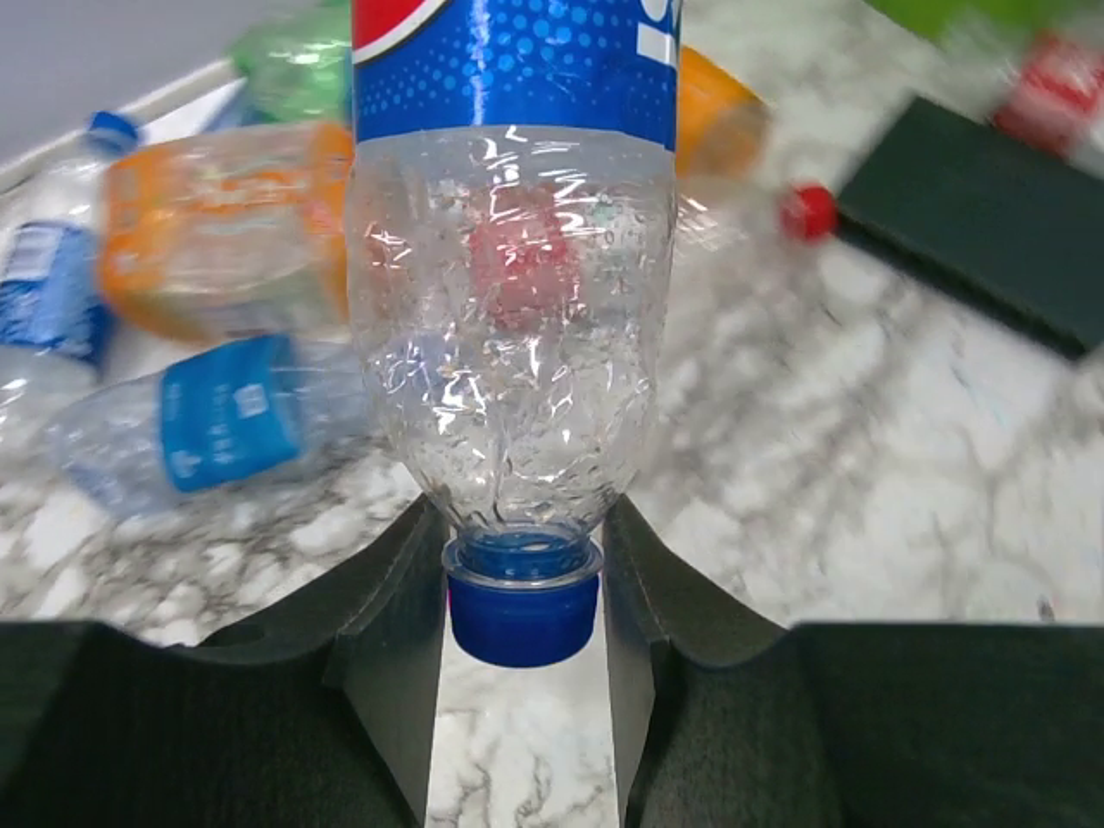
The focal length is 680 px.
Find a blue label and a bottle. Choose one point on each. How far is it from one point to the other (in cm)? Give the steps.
Blue label: at (589, 64), depth ≈ 9.4 cm
Bottle: at (56, 323), depth ≈ 35.4 cm
Gap in the image plane ≈ 27.0 cm
Depth gap = 35.4 - 9.4 = 26.0 cm
Distance = √(gap in the image plane² + depth gap²) = √(27.0² + 26.0²) = 37.5 cm
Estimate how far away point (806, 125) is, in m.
0.426
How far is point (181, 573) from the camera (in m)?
0.348
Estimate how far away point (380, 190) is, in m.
0.103
